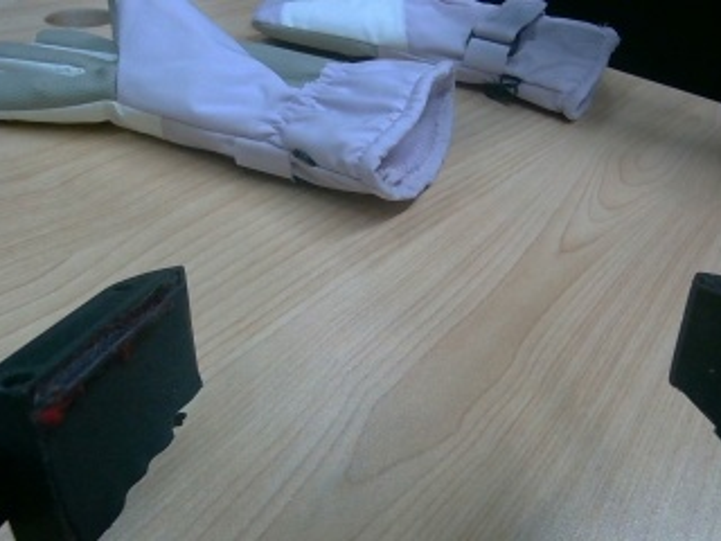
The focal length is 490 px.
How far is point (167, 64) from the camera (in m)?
0.217
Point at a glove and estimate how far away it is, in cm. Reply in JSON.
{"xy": [332, 125], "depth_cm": 19.5}
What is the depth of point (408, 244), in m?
0.198
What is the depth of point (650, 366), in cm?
16.1
